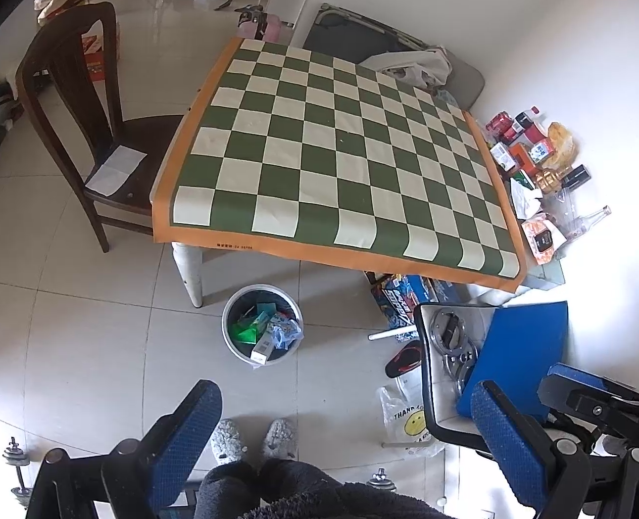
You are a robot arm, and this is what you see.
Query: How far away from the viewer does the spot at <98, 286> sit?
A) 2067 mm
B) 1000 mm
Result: B) 1000 mm
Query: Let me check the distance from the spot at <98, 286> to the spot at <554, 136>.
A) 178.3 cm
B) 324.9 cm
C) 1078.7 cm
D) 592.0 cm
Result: A) 178.3 cm
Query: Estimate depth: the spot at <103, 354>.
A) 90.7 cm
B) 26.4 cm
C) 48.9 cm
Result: A) 90.7 cm
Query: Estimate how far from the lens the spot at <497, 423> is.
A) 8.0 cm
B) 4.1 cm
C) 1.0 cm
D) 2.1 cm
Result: A) 8.0 cm
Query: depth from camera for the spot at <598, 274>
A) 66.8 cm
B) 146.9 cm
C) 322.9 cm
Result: A) 66.8 cm
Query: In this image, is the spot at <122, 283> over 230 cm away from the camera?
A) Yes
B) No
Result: B) No
